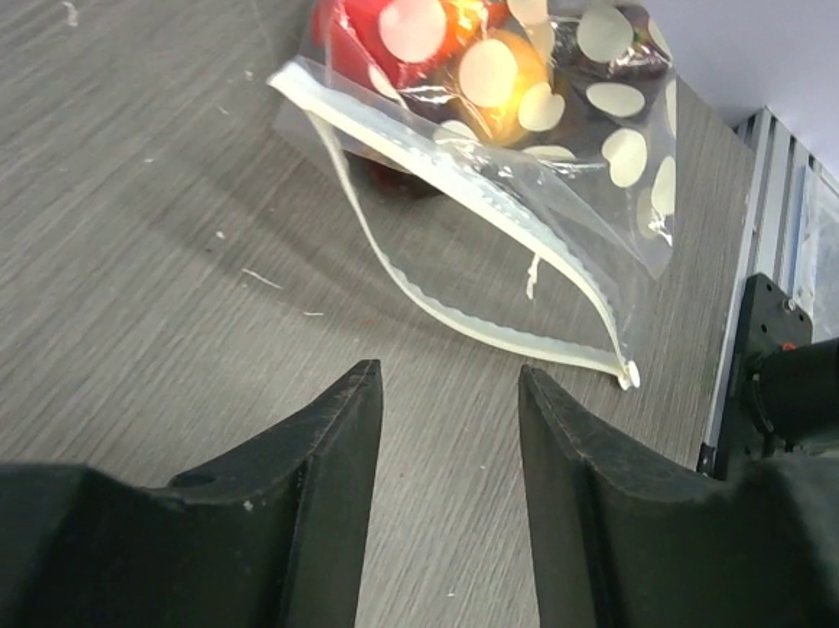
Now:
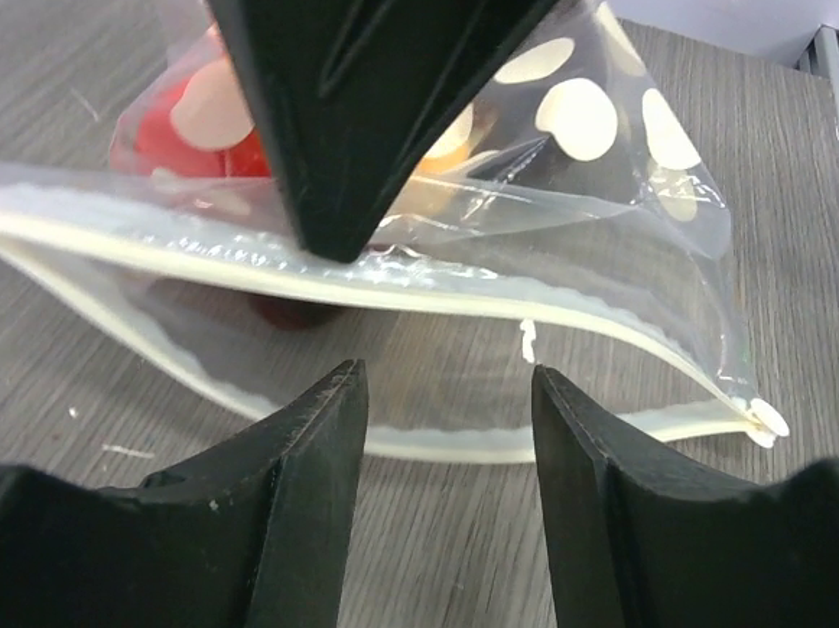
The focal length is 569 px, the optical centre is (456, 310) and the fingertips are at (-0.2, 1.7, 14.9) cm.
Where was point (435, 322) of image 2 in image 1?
[490, 231]
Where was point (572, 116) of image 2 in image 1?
[624, 157]
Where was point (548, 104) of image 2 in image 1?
[613, 141]
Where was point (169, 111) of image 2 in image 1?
[379, 12]
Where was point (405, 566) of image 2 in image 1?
[436, 408]
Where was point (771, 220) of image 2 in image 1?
[691, 248]
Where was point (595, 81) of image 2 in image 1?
[645, 139]
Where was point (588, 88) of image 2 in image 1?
[639, 142]
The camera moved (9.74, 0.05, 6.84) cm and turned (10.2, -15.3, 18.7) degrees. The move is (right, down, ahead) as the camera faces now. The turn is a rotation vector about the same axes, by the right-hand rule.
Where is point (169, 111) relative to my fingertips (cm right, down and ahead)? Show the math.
Match in image 1: (379, 12)
Lens distortion: small
Without the rotation = (379, 12) rotated by (-10.2, 15.3, -18.7) degrees = (461, 147)
Disparity in x = 461 − 169 = 292 px
Pixels from centre = 461 − 456 = 5 px
Depth = (focal length × move right − pixels from centre × move ahead) / disparity = (569 × 9.74 − 5 × 6.84) / 292 = (5542.06 − 34.2) / 292 = 5507.86 / 292 = 18.9 cm
Right of the camera ≈ -9.7 cm
Down from the camera ≈ -6.7 cm
From the fingertips = (right, down, depth) − fingertips = (-9.7, -6.7, 18.9) − (-0.2, 1.7, 14.9) = (-9.5, -8.4, 4.0) cm
Between the fingers? no
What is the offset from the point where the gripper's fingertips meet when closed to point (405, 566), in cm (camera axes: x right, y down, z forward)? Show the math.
Match in image 1: (436, 408)
Lens distortion: small
Without the rotation = (436, 408) rotated by (-10.2, 15.3, -18.7) degrees = (644, 496)
Disparity in x = 644 − 405 = 239 px
Pixels from centre = 644 − 456 = 188 px
Depth = (focal length × move right − pixels from centre × move ahead) / disparity = (569 × 9.74 − 188 × 6.84) / 239 = (5542.06 − 1285.92) / 239 = 4256.14 / 239 = 17.8 cm
Right of the camera = (x − centre x) × depth / focal length = (405 − 456) × 17.8 / 569 = -1.6 cm
Down from the camera = (y − centre y) × depth / focal length = (566 − 310) × 17.8 / 569 = 8.0 cm
From the fingertips = (right, down, depth) − fingertips = (-1.6, 8.0, 17.8) − (-0.2, 1.7, 14.9) = (-1.4, 6.3, 2.9) cm
Between the fingers? no
